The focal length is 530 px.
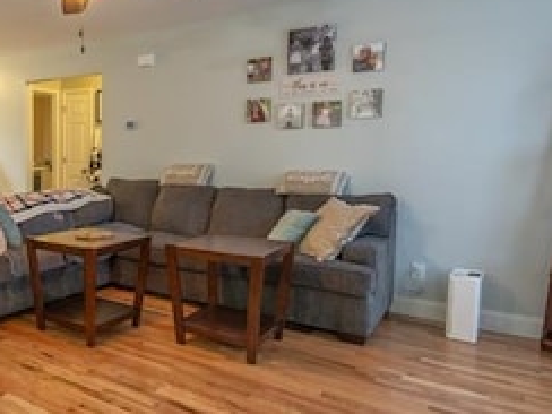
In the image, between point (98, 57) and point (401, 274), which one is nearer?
point (401, 274)

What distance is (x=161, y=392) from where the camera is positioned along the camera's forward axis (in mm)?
2573

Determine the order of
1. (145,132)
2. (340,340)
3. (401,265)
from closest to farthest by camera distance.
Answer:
(340,340), (401,265), (145,132)

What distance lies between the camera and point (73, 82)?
671cm

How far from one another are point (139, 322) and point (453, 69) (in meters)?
2.71

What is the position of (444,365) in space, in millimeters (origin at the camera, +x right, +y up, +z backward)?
(819, -867, -3398)

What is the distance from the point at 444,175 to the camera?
4.20 meters

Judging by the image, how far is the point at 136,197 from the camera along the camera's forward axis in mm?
4759

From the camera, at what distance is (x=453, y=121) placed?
4.15 m

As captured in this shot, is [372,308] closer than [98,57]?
Yes

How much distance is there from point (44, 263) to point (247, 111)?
86.6 inches

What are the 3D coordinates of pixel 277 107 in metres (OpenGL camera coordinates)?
(-0.07, 0.82, -4.59)

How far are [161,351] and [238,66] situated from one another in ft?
8.62

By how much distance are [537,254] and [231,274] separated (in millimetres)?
1873

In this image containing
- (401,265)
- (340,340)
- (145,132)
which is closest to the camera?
(340,340)

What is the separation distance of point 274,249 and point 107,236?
110 cm

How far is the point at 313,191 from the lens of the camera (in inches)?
171

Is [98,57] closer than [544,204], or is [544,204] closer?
[544,204]

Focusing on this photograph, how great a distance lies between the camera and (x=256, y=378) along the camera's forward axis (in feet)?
9.49

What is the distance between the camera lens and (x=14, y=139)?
5887mm

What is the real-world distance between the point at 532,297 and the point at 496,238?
1.33 ft

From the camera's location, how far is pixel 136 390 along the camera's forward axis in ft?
8.38

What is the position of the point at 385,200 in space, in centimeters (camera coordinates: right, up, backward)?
(65, 5, -414)
